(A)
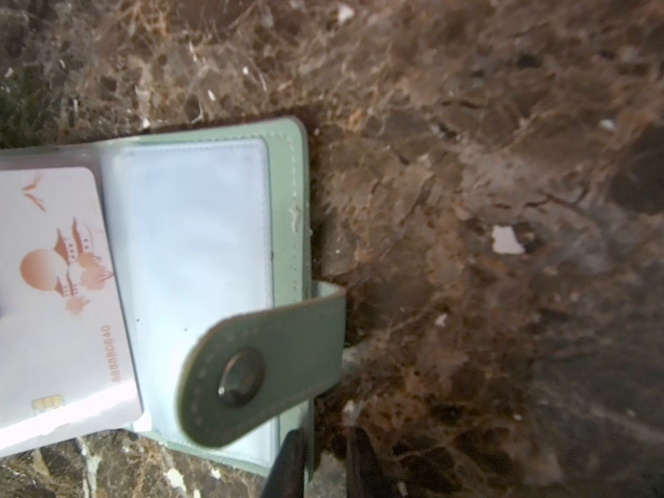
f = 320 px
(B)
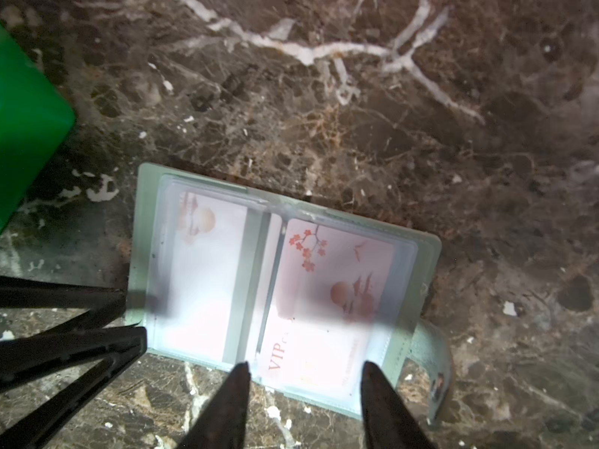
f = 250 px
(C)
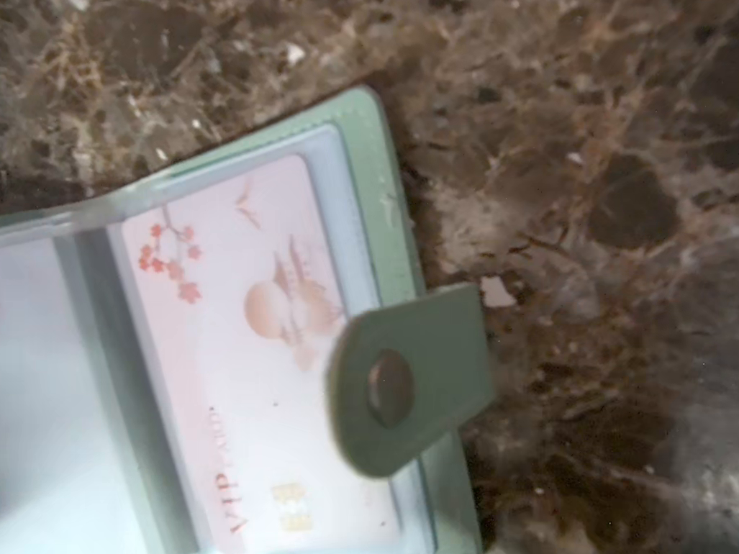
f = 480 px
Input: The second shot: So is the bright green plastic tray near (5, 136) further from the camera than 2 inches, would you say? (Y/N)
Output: Y
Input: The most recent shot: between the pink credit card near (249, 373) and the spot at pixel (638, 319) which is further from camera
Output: the pink credit card near (249, 373)
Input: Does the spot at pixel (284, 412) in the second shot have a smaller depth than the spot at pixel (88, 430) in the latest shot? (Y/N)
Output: N
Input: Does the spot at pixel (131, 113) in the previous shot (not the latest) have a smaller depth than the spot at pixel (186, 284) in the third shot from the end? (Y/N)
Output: N
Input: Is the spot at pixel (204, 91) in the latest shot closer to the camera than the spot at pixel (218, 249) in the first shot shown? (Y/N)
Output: N
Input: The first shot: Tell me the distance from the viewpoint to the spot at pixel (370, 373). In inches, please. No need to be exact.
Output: 4 inches
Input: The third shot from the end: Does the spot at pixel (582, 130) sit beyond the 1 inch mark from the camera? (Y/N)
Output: Y
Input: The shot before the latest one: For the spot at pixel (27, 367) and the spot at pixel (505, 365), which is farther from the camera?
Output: the spot at pixel (505, 365)
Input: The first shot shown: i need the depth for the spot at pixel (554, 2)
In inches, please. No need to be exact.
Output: 3 inches
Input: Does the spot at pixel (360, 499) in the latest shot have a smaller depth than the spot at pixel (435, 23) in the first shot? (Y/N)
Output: N
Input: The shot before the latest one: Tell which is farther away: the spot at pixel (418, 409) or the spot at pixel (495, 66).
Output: the spot at pixel (418, 409)
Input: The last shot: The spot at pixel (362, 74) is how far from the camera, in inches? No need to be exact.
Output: 4 inches
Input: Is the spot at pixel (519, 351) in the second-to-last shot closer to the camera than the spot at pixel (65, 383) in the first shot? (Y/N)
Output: N
